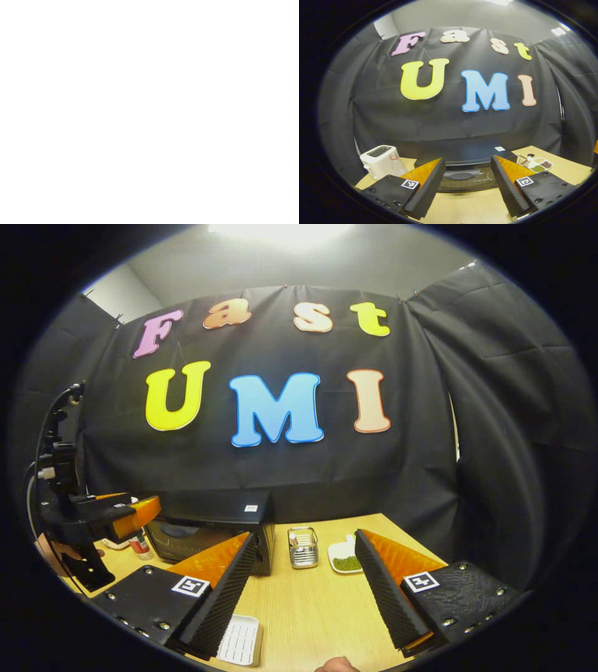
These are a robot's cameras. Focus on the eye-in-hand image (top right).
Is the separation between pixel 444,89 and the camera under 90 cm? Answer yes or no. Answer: Yes.
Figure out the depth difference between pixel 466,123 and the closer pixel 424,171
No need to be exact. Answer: Approx. 56 cm.
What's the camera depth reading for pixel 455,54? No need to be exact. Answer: Approx. 66 cm.
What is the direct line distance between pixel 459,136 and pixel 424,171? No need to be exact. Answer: Approx. 58 cm.
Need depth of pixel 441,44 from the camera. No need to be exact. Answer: Approx. 68 cm.
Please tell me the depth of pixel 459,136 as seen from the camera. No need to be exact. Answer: Approx. 66 cm.
